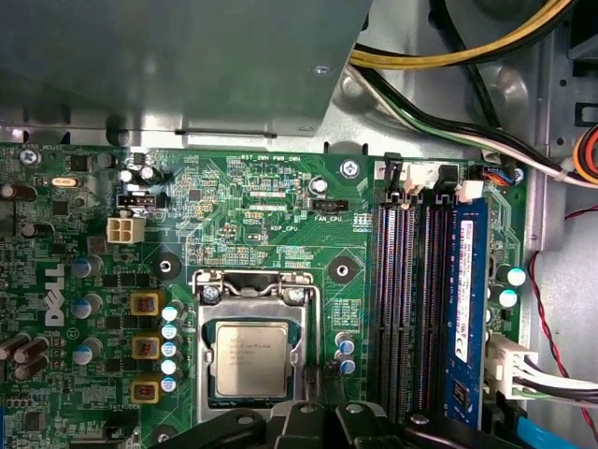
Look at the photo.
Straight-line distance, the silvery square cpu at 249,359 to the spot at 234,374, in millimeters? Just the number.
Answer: 9
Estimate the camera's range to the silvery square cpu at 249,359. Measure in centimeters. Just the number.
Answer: 15.1
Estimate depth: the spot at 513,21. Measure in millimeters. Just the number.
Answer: 167
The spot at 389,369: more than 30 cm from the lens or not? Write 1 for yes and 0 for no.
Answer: 0
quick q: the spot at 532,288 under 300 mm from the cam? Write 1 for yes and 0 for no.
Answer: 1
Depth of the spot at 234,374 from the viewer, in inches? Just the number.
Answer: 6.0
